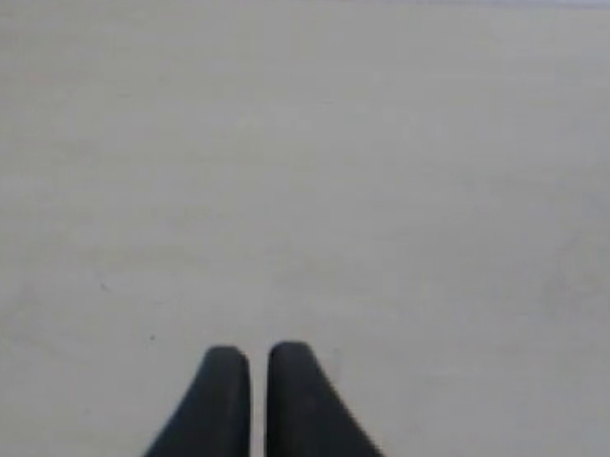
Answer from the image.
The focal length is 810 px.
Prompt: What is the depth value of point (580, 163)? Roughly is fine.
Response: The scene depth at point (580, 163) is 475 mm.

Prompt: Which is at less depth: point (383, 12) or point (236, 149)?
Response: Between point (383, 12) and point (236, 149), the one closer to the camera is point (236, 149).

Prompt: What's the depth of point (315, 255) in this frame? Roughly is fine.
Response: By my estimate, point (315, 255) is 406 mm from the camera.

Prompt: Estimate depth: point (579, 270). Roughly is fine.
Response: The camera is separated from point (579, 270) by 403 mm.

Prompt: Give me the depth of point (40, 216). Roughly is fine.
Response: Point (40, 216) sits 423 mm from the camera.

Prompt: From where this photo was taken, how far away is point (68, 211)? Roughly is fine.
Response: Relative to the camera, point (68, 211) sits at a depth of 428 mm.

